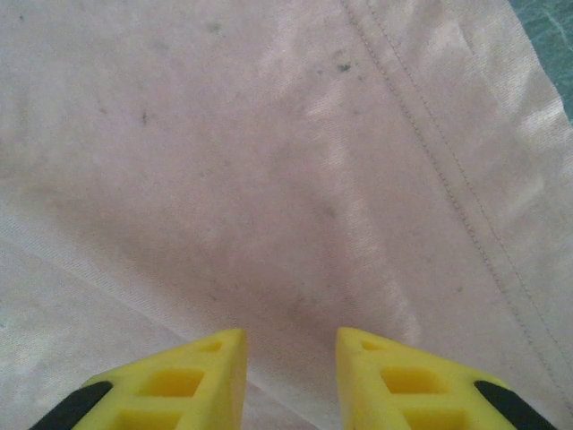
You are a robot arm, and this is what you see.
From the look of it, point (74, 190) is 0.14 metres from the camera.
From the look of it, point (524, 227) is 0.12 metres from the camera.
Looking through the camera, point (482, 116) is about 0.12 metres away.
From the look of it, point (201, 315) is 0.13 metres from the camera.
The range from the camera to point (500, 47) is 0.11 metres.
